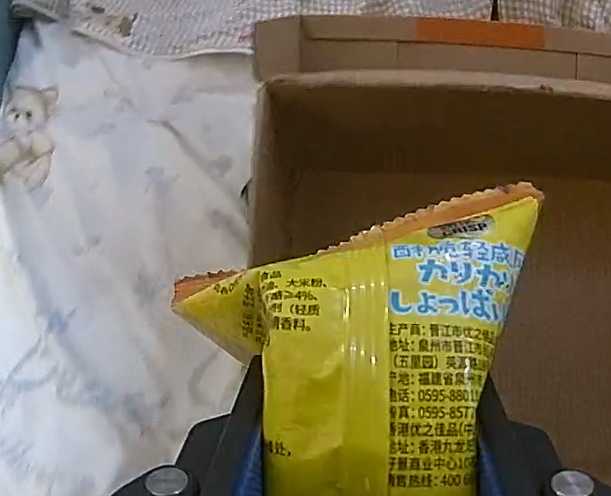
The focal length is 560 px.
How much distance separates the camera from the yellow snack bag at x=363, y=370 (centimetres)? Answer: 9.1 centimetres
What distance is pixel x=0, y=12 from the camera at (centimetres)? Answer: 50.0 centimetres
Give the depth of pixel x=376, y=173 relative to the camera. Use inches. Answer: 12.9 inches
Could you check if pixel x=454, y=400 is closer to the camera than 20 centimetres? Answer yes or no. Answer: yes
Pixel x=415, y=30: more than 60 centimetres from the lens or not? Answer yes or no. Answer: no
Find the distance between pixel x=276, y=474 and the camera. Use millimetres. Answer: 90 millimetres
